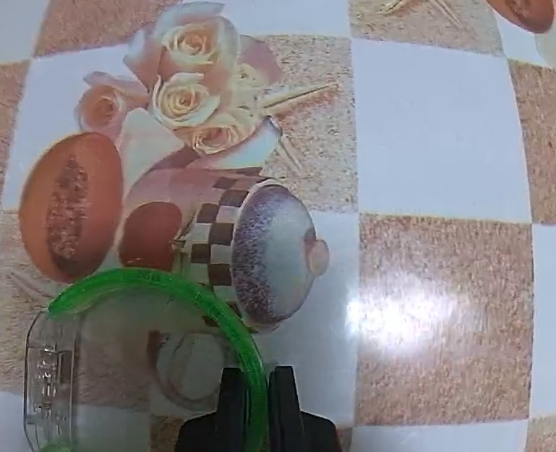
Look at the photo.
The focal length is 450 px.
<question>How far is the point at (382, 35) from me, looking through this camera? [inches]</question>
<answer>The depth is 6.0 in.</answer>
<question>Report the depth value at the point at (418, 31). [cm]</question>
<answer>About 15.4 cm.</answer>
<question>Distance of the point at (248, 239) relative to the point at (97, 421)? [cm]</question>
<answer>7.9 cm or so.</answer>
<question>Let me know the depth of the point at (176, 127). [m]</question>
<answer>It's about 0.148 m away.</answer>
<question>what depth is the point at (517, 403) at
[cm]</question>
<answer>Somewhere near 12.5 cm.</answer>
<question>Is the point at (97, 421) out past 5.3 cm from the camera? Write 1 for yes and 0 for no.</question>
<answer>1</answer>
